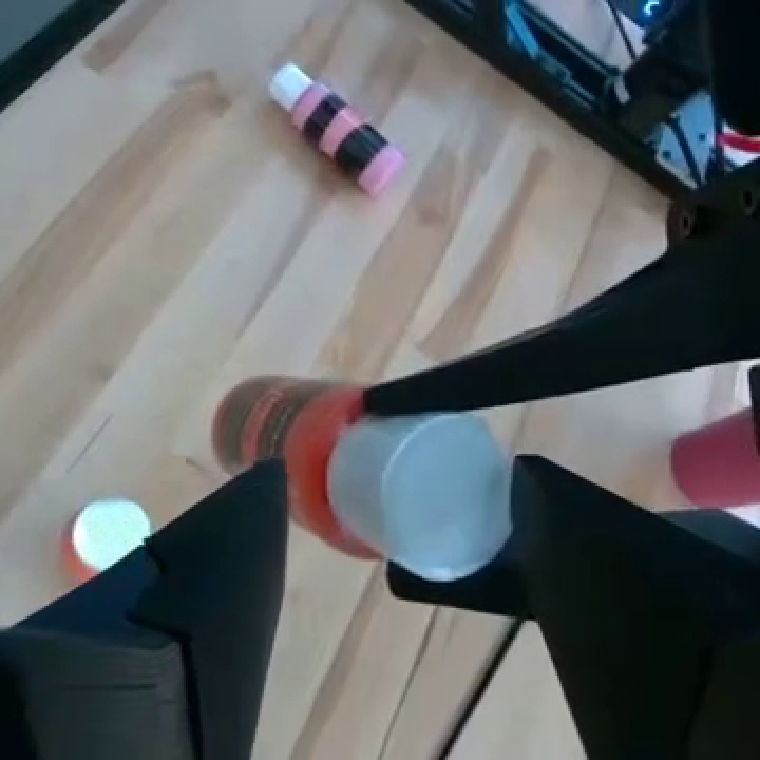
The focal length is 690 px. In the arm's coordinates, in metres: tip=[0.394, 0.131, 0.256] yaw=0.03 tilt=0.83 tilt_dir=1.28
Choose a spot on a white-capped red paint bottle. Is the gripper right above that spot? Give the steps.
White-capped red paint bottle: at (343, 136)
Spot straight below the gripper: (416, 490)
Offset right in the image ~ 0.063 m, ignoring height (the point only appears left of the landing spot because of the viewpoint)
Offset up in the image ~ 0.296 m
Image right, in the arm's axes = (cos(yaw), sin(yaw)) = (cos(0.03), sin(0.03)) = (1.000, 0.030)
Image up, in the arm's axes = (-sin(yaw), cos(yaw)) = (-0.030, 1.000)
Move = offset right * image right + offset up * image up = 0.063 * (1.000, 0.030) + 0.296 * (-0.030, 1.000) = (0.054, 0.298) m
Target = tip + move = (0.394, 0.131) + (0.054, 0.298) = (0.448, 0.429) m
Distance to move = sqrt(0.054**2 + 0.298**2) = 0.303 m
Lined up (within 0.02 m)? 0.303 >= 0.02, so no
